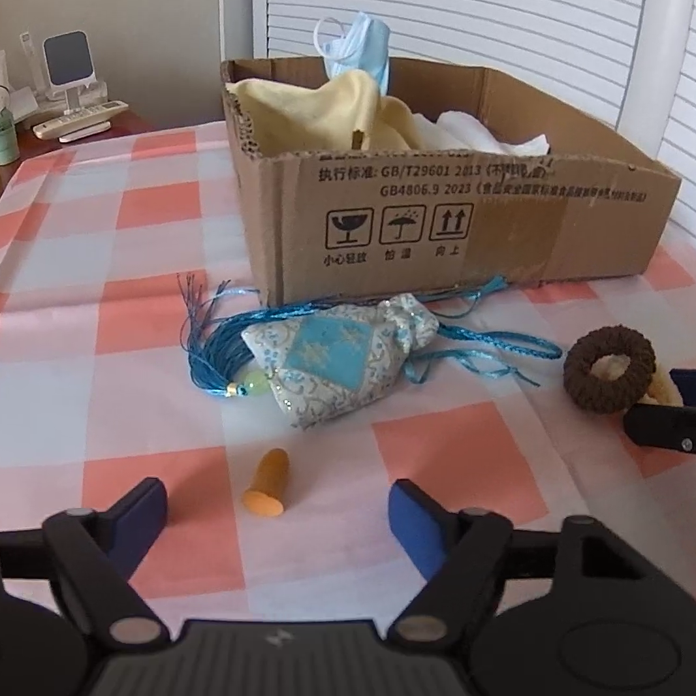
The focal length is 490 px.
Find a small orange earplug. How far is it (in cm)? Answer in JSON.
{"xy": [269, 481], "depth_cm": 15.9}
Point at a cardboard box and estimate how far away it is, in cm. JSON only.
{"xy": [415, 226], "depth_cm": 20.1}
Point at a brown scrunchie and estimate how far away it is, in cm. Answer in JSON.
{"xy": [611, 367], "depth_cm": 18.2}
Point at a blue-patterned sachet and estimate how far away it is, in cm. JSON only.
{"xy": [337, 365], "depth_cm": 18.2}
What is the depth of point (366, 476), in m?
0.170
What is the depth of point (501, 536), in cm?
8.5
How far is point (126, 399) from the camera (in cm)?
19.5
